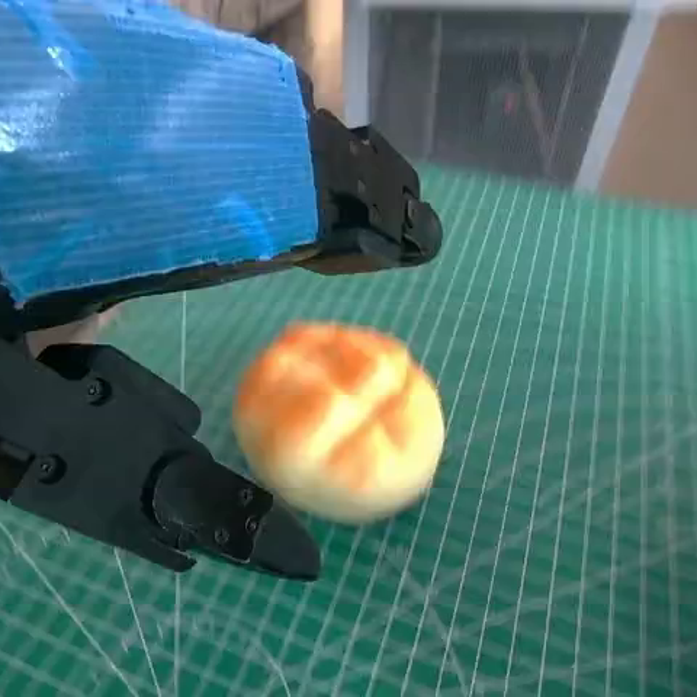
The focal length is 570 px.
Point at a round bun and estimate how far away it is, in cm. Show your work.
Position in the image: (340, 421)
Edge pixels: (237, 390), (442, 452)
Apparent size = sqrt((442 - 237)^2 + (452 - 390)^2) = 214 px
Physical size: about 7.8 cm
Distance from the camera = focal length * physical size / apparent size = 570 * 7.8 / 214 = 20.8 cm
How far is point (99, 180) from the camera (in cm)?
6.2
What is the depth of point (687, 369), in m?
0.263
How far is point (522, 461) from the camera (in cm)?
23.0
